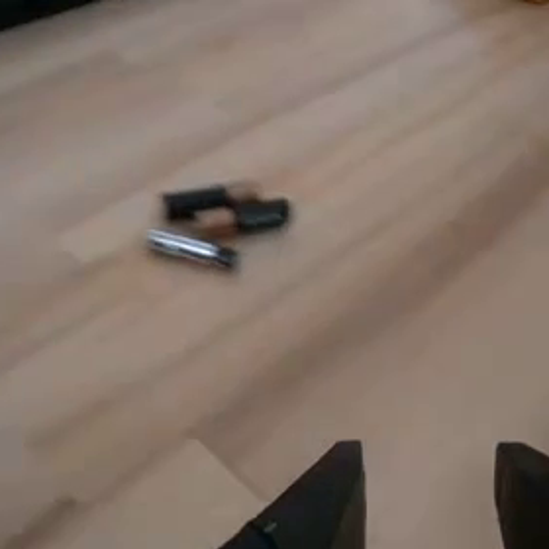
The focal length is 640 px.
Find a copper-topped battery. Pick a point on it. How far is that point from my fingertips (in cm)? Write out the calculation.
Where the fingertips would meet: at (429, 469), depth ≈ 11.0 cm
Copper-topped battery: at (191, 202), depth ≈ 31.1 cm
Forward = object depth - fingertip depth = 31.1 - 11.0 = 20.1 cm
Right of the fingertips ≈ -9.8 cm
Down from the fingertips ≈ -9.6 cm
Distance = sqrt(forward^2 + right^2 + down^2) = sqrt(20.1^2 + (-9.8)^2 + (-9.6)^2) = 24.3 cm
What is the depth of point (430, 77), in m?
0.430
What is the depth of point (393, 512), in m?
0.274
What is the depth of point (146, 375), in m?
0.274
